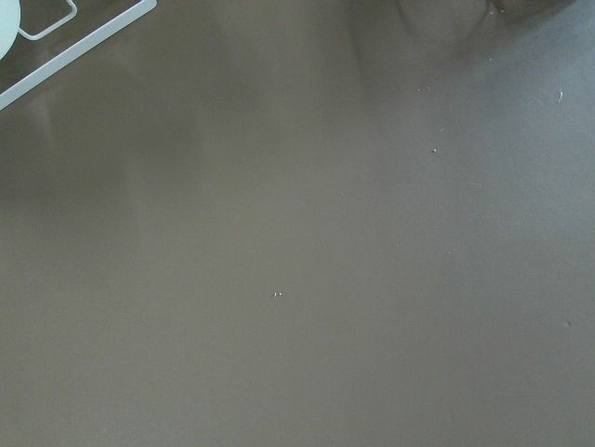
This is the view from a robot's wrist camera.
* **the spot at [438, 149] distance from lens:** 357 mm
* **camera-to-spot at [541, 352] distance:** 351 mm
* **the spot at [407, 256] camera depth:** 350 mm
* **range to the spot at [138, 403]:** 333 mm
